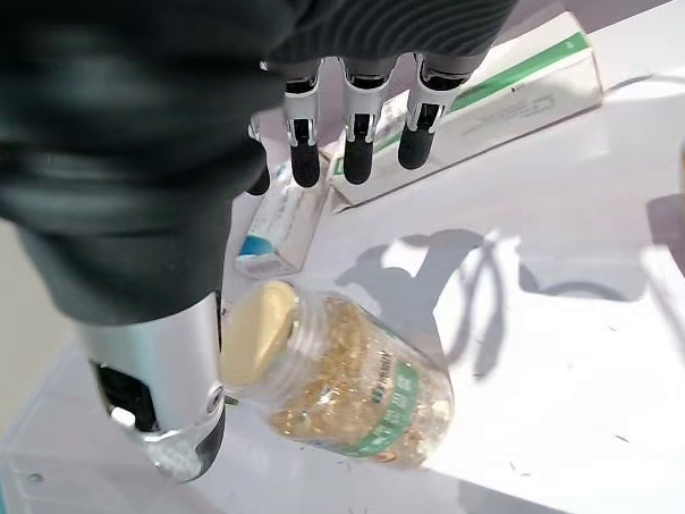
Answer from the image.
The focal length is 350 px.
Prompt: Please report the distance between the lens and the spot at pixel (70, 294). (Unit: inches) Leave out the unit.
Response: 2.3

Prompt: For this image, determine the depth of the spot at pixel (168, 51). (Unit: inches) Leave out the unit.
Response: 1.7

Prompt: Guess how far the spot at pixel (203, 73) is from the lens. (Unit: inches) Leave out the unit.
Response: 1.9

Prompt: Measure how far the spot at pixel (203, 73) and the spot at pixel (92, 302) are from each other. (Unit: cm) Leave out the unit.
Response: 4.2

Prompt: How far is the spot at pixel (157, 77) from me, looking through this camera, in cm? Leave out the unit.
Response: 4.4

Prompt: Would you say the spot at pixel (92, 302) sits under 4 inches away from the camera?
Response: yes

